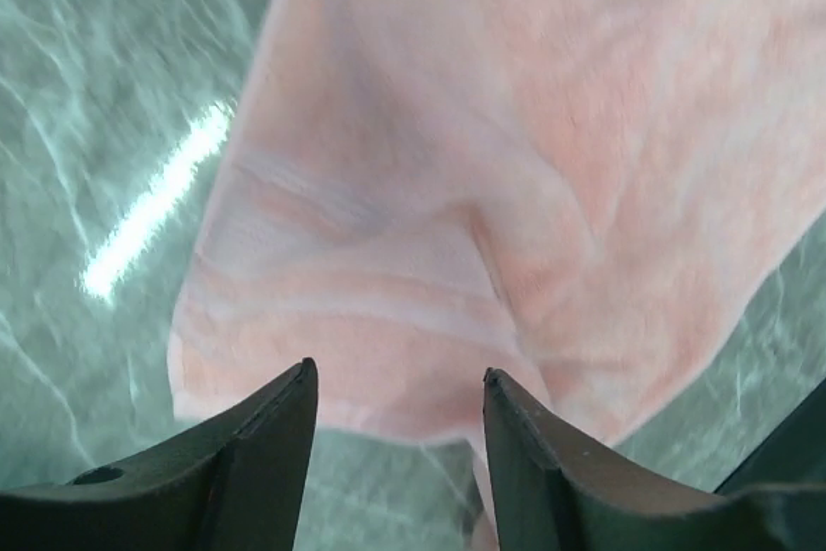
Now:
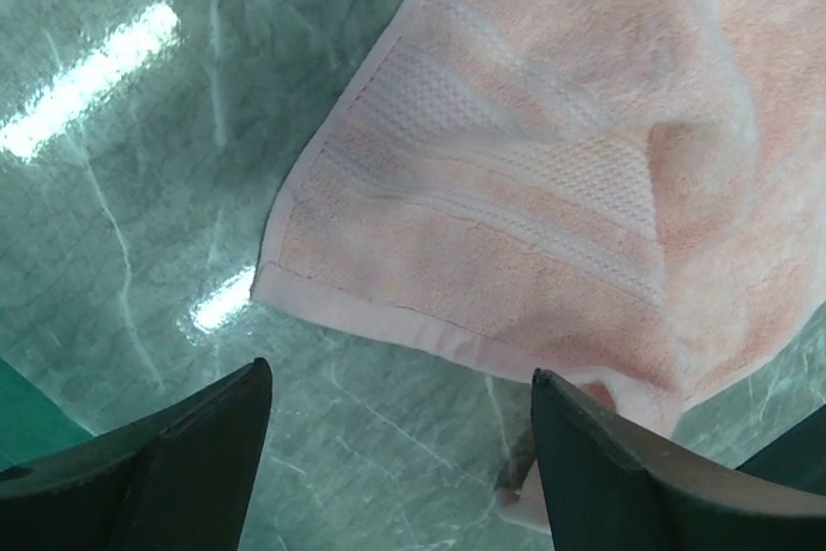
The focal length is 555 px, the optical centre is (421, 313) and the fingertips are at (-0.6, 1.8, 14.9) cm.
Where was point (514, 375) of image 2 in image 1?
[416, 439]
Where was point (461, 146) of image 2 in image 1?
[299, 260]
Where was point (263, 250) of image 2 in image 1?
[170, 381]
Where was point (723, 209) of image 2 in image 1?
[567, 249]
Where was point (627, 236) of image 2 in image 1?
[470, 299]
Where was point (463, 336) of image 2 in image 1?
[367, 411]
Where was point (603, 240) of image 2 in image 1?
[452, 307]
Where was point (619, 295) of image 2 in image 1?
[481, 350]
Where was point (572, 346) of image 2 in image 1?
[456, 405]
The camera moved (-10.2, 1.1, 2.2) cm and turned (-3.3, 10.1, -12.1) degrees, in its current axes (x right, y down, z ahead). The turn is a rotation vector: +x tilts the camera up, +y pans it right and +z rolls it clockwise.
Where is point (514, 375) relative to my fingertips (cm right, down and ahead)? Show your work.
In image 1: (416, 439)
Lens distortion: small
With the camera's turn undone = (416, 439) rotated by (3.3, -10.1, 12.1) degrees = (295, 394)
Shift in x = 295 - 514 = -219 px
Pixels from centre = 295 - 421 = -126 px
Depth = (focal length * move right - pixels from centre * move ahead) / shift = (555 * (-10.2) - (-126) * 2.2) / (-219) = (-5661 - (-277.2)) / (-219) = -5383.8 / (-219) = 24.6 cm
Right of the camera = (x - centre x) * depth / focal length = (514 - 421) * 24.6 / 555 = 4.1 cm
Down from the camera = (y - centre y) * depth / focal length = (375 - 313) * 24.6 / 555 = 2.7 cm
Offset = (right, down, depth) - fingertips = (4.1, 2.7, 24.6) - (-0.6, 1.8, 14.9) = (4.7, 0.9, 9.7) cm
If I closed now, would that point be between the fingertips? no
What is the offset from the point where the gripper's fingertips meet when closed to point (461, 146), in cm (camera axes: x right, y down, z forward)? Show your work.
In image 1: (299, 260)
Lens distortion: small
With the camera's turn undone = (299, 260) rotated by (3.3, -10.1, 12.1) degrees = (209, 187)
Shift in x = 209 - 461 = -252 px
Pixels from centre = 209 - 421 = -212 px
Depth = (focal length * move right - pixels from centre * move ahead) / shift = (555 * (-10.2) - (-212) * 2.2) / (-252) = (-5661 - (-466.4)) / (-252) = -5194.6 / (-252) = 20.6 cm
Right of the camera = (x - centre x) * depth / focal length = (461 - 421) * 20.6 / 555 = 1.5 cm
Down from the camera = (y - centre y) * depth / focal length = (146 - 313) * 20.6 / 555 = -6.2 cm
Offset = (right, down, depth) - fingertips = (1.5, -6.2, 20.6) - (-0.6, 1.8, 14.9) = (2.1, -8.0, 5.7) cm
If I closed now, would that point be between the fingertips? no
